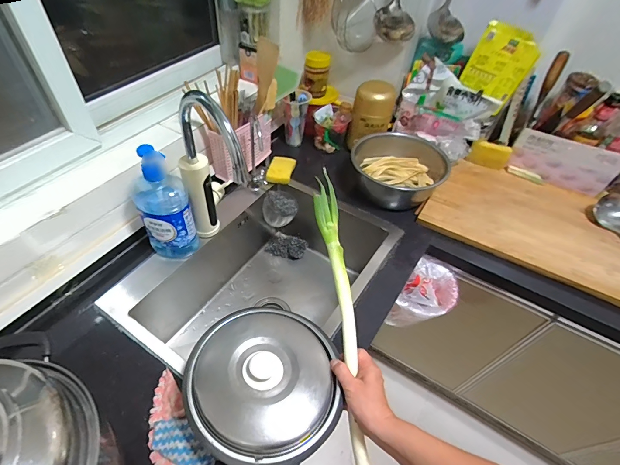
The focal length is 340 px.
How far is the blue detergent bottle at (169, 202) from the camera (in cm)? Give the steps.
Edge pixels: (139, 145), (184, 258)
Physical size ≈ 26.0 cm
Size in the image = √((184 − 139)² + (258 − 145)²) = 122 px
Distance from the camera = focal length × physical size ÷ size in the image = 340 × 26.0 ÷ 122 = 72.5 cm
